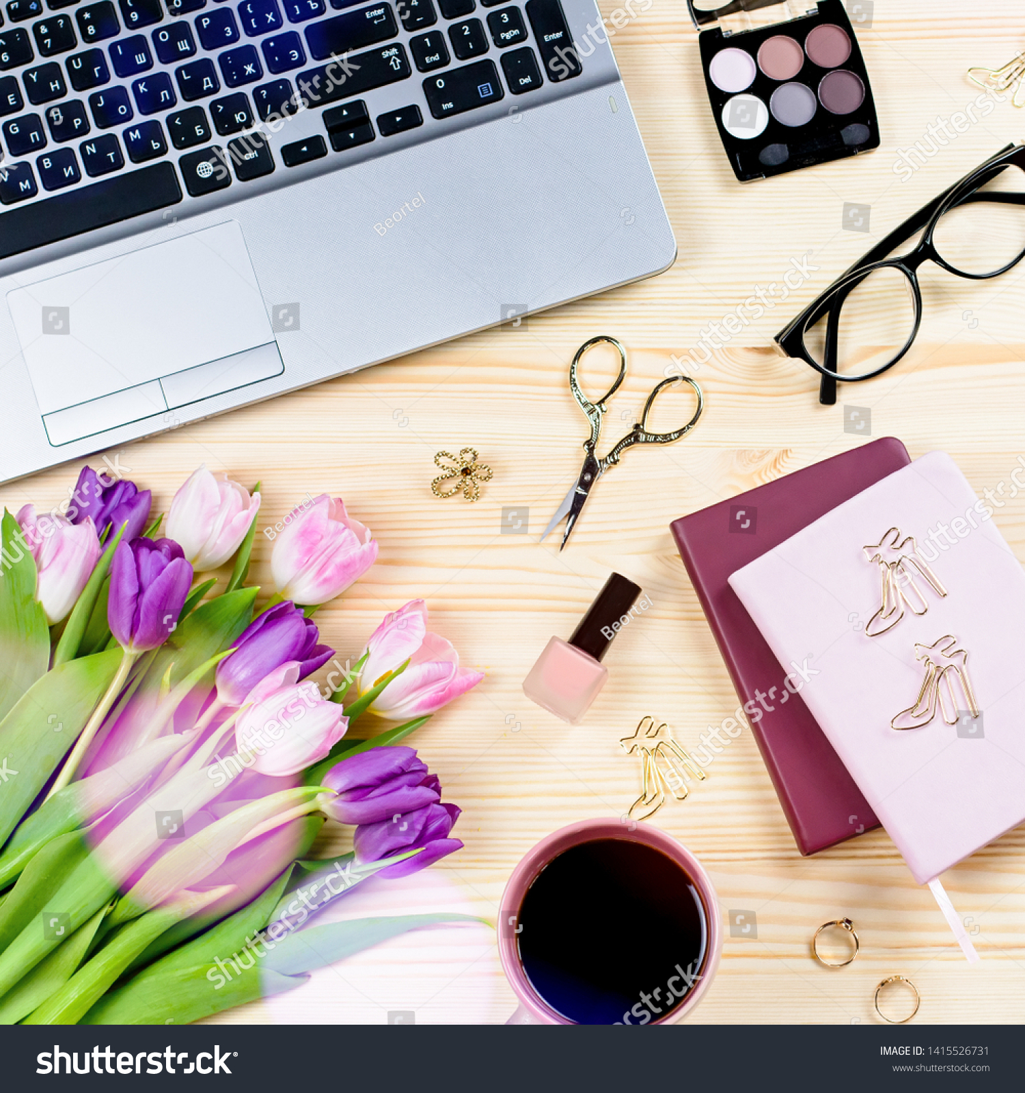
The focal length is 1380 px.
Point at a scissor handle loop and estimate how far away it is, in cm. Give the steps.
Location: (654, 437)
Edges: (601, 468), (700, 387)
Apparent size = sqrt((700 - 601)^2 + (468 - 387)^2) = 128 px
Actual size: about 5.6 cm
Distance = focal length * actual size / apparent size = 1380 * 5.6 / 128 = 60.4 cm
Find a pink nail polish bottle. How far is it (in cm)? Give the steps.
Location: (581, 655)
Edges: (547, 710), (629, 580)
Apparent size = sqrt((629 - 547)^2 + (710 - 580)^2) = 154 px
Actual size: about 6.5 cm
Distance = focal length * actual size / apparent size = 1380 * 6.5 / 154 = 58.2 cm
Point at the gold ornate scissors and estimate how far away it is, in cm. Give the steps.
Location: (622, 444)
Edges: (561, 549), (672, 376)
Apparent size = sqrt((672 - 561)^2 + (549 - 376)^2) = 206 px
Actual size: about 9.1 cm
Distance = focal length * actual size / apparent size = 1380 * 9.1 / 206 = 61.0 cm
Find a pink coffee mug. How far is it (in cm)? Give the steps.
Location: (564, 844)
Edges: (499, 945), (706, 874)
Apparent size = sqrt((706 - 499)^2 + (945 - 874)^2) = 219 px
Actual size: about 8.3 cm
Distance = focal length * actual size / apparent size = 1380 * 8.3 / 219 = 52.3 cm
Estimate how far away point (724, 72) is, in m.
0.611
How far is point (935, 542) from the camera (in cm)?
56.6
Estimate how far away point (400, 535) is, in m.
0.612
